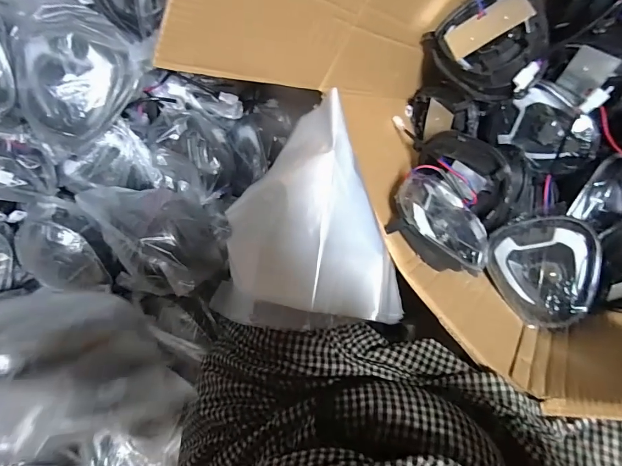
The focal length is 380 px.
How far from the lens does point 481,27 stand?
19.83 inches

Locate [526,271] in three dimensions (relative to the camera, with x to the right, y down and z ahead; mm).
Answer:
(322, 57, 566)

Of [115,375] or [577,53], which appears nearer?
[115,375]

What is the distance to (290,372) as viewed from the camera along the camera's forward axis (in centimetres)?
41.0

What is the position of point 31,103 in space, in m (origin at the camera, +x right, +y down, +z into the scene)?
(-0.378, -0.176, 0.513)

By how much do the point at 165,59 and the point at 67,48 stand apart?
255 millimetres

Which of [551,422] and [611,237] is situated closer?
[551,422]

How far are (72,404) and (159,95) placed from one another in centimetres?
49.1

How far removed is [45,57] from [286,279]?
1.443ft

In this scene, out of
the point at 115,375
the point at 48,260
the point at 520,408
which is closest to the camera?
the point at 115,375

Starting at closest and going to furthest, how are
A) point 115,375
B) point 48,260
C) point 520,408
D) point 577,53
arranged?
point 115,375
point 520,408
point 577,53
point 48,260

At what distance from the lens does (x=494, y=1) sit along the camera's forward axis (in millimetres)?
504

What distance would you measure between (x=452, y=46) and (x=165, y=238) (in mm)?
466

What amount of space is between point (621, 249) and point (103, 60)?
0.732m

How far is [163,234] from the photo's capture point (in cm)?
50.4

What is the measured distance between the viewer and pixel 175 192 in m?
0.607

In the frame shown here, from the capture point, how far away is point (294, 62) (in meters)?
0.435

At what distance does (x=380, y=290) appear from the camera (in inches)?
17.05

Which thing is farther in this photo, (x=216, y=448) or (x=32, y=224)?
(x=32, y=224)

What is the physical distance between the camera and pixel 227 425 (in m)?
0.425

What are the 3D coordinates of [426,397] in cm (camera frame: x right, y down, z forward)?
(11.8, 16.9, 39.0)

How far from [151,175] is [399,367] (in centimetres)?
47.5

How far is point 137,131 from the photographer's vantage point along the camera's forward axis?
0.611 meters
